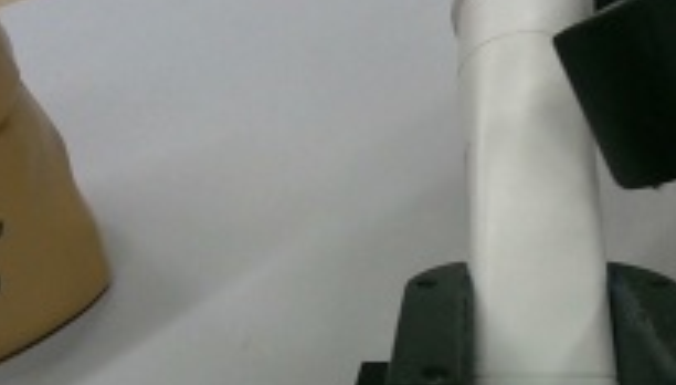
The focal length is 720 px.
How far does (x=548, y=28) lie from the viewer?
4.24 inches

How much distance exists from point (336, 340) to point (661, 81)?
122 millimetres

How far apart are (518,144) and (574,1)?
0.03 m

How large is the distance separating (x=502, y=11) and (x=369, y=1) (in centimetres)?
22.4

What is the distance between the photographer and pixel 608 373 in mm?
78

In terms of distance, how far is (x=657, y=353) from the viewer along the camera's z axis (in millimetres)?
69

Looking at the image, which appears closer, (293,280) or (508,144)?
(508,144)

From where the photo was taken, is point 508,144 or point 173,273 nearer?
point 508,144

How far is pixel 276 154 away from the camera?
25.3 cm

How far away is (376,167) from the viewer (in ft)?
0.79

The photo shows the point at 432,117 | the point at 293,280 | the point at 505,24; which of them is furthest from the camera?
the point at 432,117

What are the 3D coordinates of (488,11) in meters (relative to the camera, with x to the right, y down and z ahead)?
(0.024, -0.028, 0.112)

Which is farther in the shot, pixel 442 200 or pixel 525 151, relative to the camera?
pixel 442 200

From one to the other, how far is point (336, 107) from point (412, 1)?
82mm

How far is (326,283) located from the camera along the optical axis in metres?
0.20

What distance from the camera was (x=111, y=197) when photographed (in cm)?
24.8

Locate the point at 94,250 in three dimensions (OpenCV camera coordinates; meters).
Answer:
(-0.063, 0.016, 0.206)

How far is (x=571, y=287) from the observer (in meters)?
0.08

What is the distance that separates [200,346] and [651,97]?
14.0cm

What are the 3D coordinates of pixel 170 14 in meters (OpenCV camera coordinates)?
(-0.070, -0.076, 0.342)

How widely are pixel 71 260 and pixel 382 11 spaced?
6.99 inches

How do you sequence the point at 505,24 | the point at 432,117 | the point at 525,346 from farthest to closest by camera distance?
the point at 432,117 → the point at 505,24 → the point at 525,346

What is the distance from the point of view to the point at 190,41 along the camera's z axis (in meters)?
0.32
